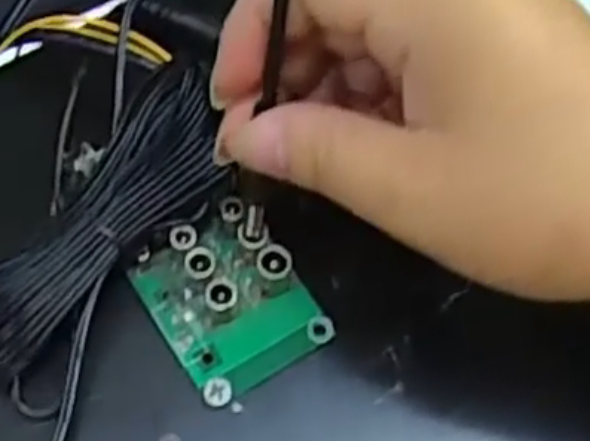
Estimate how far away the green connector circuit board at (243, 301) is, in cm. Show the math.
Endpoints: (177, 222), (271, 377)
Real size ≈ 4.8 cm
Size in pixels = √((271 − 177)² + (377 − 222)²) = 181 px
Focal length ≈ 960 px
Depth = focal length × real size ÷ size in pixels = 960 × 4.8 ÷ 181 = 25.5 cm
